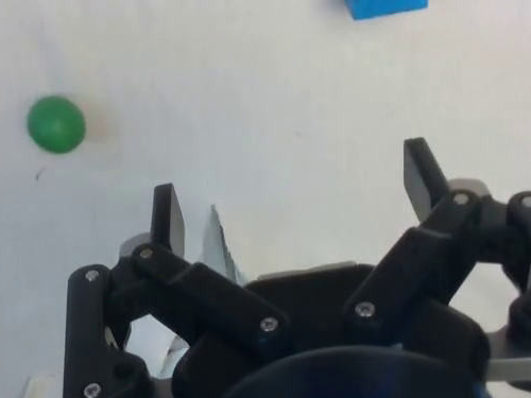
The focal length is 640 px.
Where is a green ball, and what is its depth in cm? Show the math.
Pixel: (55, 122)
Edge pixels: (37, 143), (76, 105)
Apparent span = √((76 − 37)² + (143 − 105)²) = 54 px
Actual span ≈ 4.2 cm
Distance = focal length × actual span ÷ apparent span = 640 × 4.2 ÷ 54 = 49.8 cm
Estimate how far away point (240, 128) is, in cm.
54.3
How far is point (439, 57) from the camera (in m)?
0.505
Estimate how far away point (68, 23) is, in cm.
47.9
